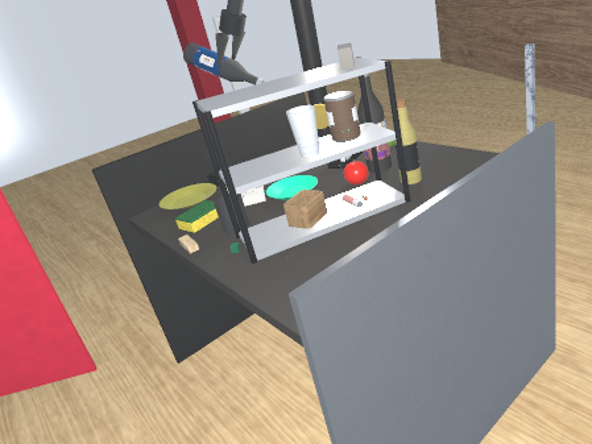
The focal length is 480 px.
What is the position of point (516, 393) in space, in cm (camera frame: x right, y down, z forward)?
(65.8, 51.4, 139.9)

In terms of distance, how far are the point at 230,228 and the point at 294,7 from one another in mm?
785

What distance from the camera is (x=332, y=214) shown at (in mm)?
1210

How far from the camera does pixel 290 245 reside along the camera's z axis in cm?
113.9

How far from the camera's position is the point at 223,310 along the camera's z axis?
6.596 feet

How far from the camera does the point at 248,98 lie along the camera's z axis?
3.283 ft

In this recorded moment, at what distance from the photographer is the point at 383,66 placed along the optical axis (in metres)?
1.051

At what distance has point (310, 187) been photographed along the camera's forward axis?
4.627 ft

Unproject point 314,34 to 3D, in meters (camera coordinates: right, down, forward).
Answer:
(0.061, -0.632, 1.578)

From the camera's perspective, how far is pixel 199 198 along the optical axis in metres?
1.551

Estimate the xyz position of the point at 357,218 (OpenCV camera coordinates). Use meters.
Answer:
(0.153, -0.010, 1.175)

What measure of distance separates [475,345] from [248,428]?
0.799m

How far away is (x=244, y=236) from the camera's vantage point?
42.66 inches

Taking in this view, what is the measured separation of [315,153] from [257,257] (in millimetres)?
276

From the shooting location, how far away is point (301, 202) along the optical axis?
4.057ft

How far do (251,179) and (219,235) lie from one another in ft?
0.914

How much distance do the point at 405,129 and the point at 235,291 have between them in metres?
0.602
